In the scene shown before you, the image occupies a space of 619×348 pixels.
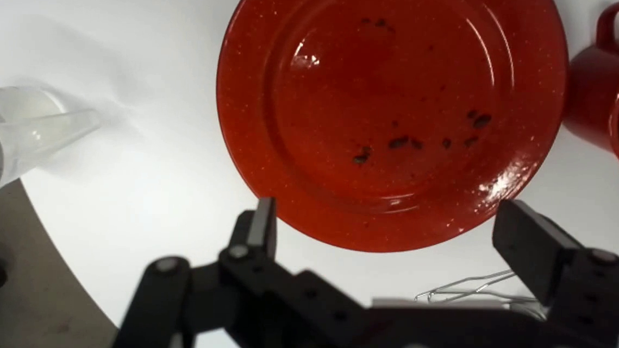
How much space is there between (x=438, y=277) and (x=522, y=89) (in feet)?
0.650

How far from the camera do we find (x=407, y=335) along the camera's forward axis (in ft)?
0.253

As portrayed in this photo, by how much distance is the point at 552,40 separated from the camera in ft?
0.917

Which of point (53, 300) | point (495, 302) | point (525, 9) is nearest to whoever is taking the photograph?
point (525, 9)

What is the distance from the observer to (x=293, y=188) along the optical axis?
0.343 m

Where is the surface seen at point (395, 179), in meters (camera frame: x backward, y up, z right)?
(-0.347, -0.005, 0.075)

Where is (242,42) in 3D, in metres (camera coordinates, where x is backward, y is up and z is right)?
(-0.300, 0.100, -0.051)

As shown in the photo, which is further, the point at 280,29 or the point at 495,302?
the point at 495,302

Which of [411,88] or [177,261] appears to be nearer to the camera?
[177,261]

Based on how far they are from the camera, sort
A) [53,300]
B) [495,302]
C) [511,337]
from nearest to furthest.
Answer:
[511,337], [495,302], [53,300]

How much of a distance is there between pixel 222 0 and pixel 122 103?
129mm

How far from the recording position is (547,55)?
285mm

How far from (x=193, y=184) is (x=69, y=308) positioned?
1399 mm

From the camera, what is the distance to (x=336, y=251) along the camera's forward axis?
1.303ft

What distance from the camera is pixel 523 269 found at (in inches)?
5.59

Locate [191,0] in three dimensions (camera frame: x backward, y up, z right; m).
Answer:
(-0.320, 0.141, -0.096)

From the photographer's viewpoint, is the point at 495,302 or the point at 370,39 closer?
the point at 370,39

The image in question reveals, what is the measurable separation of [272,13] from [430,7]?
11.8 centimetres

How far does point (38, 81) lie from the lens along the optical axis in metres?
0.351

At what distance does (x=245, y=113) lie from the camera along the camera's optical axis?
32.2cm

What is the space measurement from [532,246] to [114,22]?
13.42 inches

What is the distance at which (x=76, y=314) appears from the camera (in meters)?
1.460

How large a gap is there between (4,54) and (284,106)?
0.820 feet
